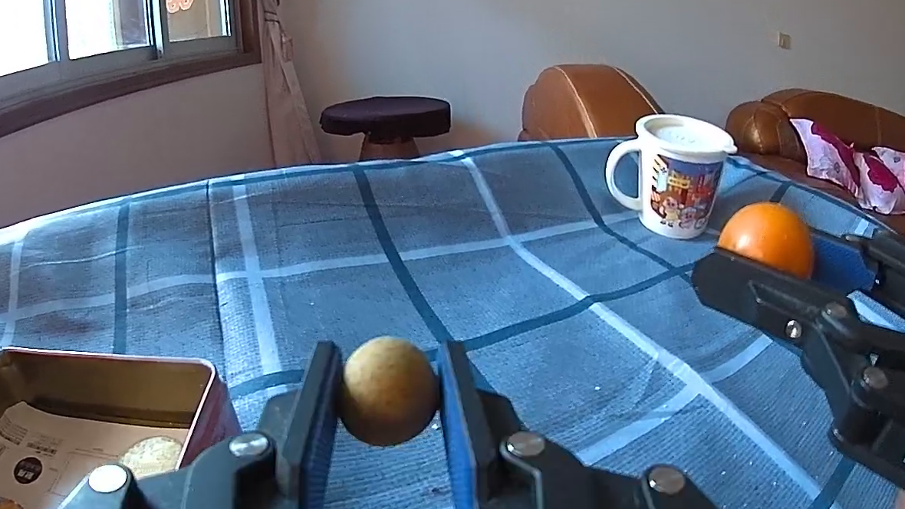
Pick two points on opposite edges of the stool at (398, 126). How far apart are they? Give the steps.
Real size ~ 56.6 cm
Edges: (323, 131), (450, 124)
Size in pixels = sqrt((450 - 323)**2 + (131 - 124)**2) = 127 px
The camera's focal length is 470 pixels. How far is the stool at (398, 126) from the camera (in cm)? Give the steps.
Depth = focal length * real size / size in pixels = 470 * 56.6 / 127 = 209.5 cm
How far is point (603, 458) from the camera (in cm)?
18.2
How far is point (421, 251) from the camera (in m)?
0.363
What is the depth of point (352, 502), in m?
0.172
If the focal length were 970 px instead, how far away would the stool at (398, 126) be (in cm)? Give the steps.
Depth = focal length * real size / size in pixels = 970 * 56.6 / 127 = 432.3 cm
